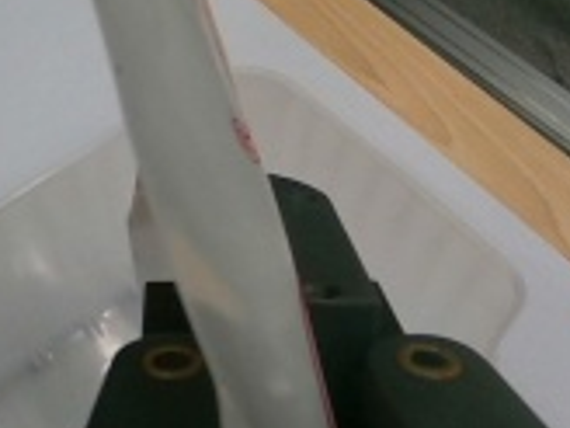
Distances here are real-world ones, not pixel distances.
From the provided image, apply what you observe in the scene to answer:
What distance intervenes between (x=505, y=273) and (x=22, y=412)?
7.19 inches

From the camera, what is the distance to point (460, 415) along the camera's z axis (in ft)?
0.218

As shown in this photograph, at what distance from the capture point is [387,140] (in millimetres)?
371

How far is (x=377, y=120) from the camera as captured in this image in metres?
0.377

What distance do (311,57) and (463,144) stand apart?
0.295 feet

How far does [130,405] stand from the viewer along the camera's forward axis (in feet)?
0.217

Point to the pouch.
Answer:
(182, 127)

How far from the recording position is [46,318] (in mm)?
284

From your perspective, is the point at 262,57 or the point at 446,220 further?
the point at 262,57

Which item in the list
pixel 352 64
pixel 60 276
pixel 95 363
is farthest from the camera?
pixel 352 64

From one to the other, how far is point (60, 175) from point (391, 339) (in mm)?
183

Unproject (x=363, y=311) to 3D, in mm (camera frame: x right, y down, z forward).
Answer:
(8, 10, 81)

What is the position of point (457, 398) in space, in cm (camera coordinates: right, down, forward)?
(1.5, 1.6, 6.9)

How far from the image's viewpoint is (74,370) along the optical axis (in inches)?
11.61

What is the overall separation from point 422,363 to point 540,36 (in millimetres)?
1368

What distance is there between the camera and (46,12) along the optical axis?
396mm

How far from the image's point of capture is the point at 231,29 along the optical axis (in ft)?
1.303

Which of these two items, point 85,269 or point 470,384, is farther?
point 85,269
